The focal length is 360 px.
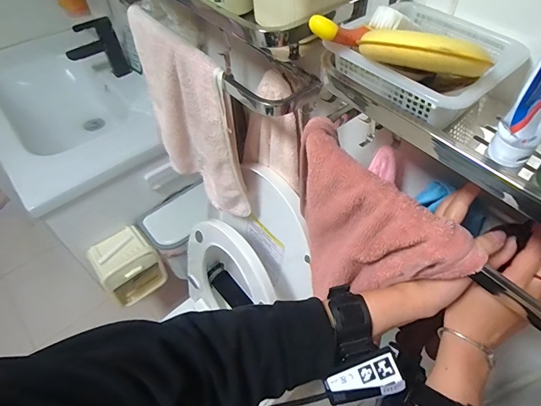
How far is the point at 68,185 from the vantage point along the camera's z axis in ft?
2.918

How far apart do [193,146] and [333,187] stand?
1.344 ft

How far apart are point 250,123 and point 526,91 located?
46.9 centimetres

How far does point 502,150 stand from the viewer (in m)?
0.289

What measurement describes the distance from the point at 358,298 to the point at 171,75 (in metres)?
0.443

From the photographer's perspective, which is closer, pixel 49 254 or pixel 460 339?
pixel 460 339

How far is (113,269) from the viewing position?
961mm

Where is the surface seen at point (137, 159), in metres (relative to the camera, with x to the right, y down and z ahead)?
(-0.330, -0.110, 0.916)

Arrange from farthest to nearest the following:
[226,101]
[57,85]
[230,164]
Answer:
[57,85] → [230,164] → [226,101]

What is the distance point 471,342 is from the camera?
352 millimetres

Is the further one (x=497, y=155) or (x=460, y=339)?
(x=460, y=339)

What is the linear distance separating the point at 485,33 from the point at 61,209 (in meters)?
0.879

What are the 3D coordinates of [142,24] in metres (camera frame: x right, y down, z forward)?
(-0.206, -0.288, 0.575)

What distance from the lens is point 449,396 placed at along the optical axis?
33.6 cm

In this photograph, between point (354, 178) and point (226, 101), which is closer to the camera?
point (354, 178)

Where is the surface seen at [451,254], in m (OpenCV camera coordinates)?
(0.155, 0.044, 0.304)

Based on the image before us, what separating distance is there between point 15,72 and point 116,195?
468mm

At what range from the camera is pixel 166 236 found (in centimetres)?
110.9

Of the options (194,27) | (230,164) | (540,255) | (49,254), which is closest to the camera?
(540,255)

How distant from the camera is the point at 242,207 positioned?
2.371 ft

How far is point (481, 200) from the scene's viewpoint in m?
0.444

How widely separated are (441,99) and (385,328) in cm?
22.0

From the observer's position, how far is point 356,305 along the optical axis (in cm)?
34.8
